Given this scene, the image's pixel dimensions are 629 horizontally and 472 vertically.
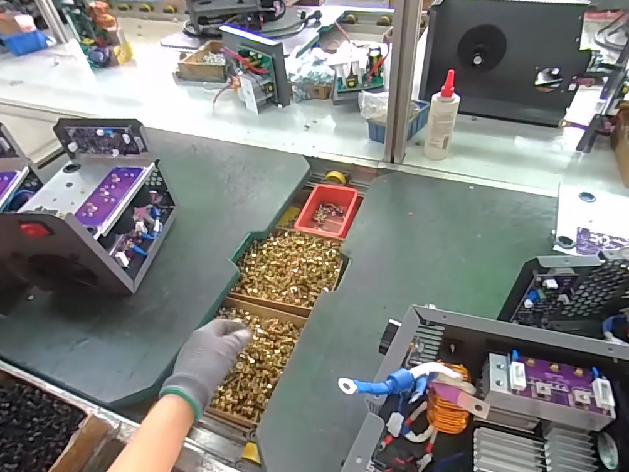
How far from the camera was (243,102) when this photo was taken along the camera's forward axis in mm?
1023

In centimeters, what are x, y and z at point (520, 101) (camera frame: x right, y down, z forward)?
(51.2, -33.3, 91.3)

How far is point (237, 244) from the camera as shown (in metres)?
0.660

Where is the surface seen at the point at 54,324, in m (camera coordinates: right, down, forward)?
(-0.388, 0.133, 0.569)

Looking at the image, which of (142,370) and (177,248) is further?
(177,248)

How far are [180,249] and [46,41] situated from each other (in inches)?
56.36

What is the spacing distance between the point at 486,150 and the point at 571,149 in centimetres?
17.3

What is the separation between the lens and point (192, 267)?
2.052 ft

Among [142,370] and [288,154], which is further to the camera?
[288,154]

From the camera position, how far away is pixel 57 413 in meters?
0.445

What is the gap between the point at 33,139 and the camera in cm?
120.4

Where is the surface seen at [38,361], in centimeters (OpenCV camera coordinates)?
(-38.0, 17.4, 52.6)

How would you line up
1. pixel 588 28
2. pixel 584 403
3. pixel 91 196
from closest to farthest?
1. pixel 584 403
2. pixel 91 196
3. pixel 588 28

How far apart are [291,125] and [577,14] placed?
658 millimetres

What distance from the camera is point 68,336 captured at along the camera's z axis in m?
0.550

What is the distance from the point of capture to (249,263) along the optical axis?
26.23 inches

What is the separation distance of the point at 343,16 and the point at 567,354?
162.7cm

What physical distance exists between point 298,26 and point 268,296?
1.277m

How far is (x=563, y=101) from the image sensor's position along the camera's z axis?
854 millimetres

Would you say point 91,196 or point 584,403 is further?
point 91,196

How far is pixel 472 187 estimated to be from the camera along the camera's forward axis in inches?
28.32

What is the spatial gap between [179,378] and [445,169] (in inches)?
24.52

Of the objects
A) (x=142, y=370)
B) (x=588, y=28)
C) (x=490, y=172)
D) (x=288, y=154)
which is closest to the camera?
(x=142, y=370)
